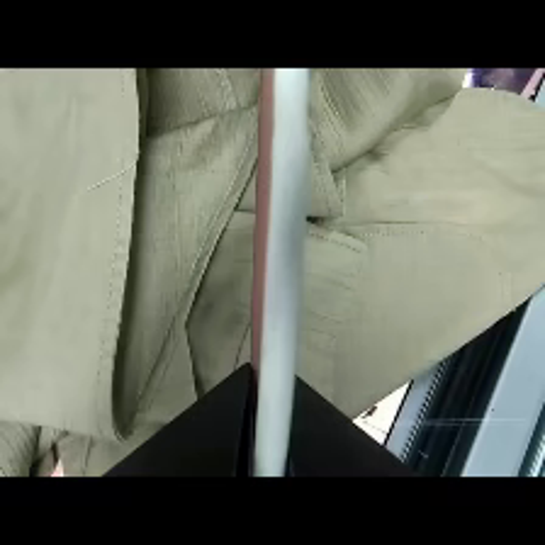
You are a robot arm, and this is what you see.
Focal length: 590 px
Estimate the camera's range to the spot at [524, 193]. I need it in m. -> I'd estimate 0.331 m.
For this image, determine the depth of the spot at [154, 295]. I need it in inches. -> Estimated at 10.5 in.
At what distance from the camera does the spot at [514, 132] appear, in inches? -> 13.2 in.
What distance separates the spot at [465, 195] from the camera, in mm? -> Somewhere near 330 mm.
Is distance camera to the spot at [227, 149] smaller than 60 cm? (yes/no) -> Yes.
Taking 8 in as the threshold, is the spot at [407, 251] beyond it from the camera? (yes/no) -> Yes.
